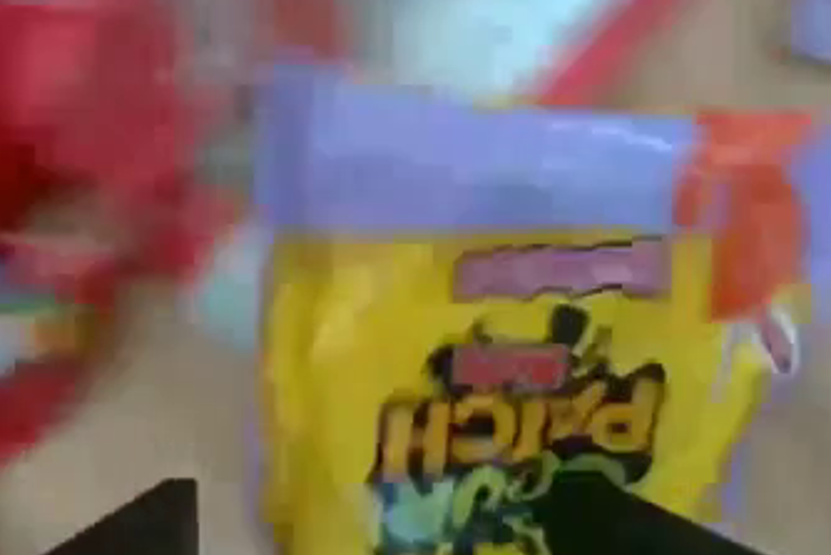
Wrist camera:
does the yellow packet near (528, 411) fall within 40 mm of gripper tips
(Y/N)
Y
